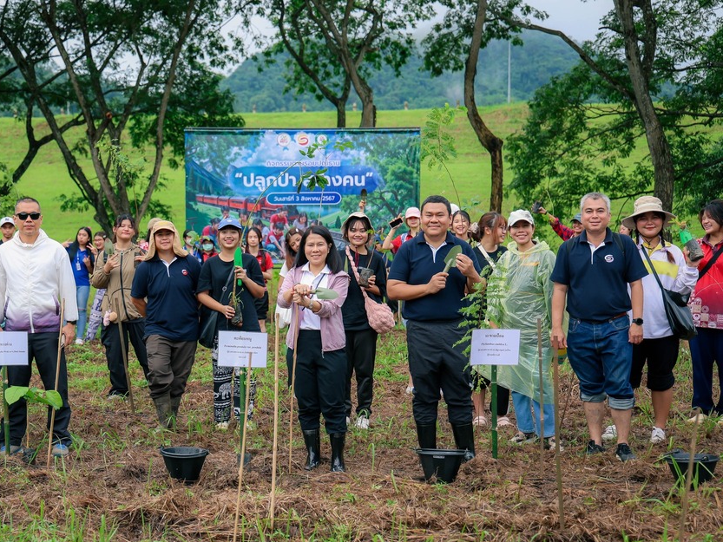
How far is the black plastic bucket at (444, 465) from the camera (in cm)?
549.6
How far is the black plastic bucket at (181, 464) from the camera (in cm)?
563.7
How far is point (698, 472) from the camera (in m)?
5.203
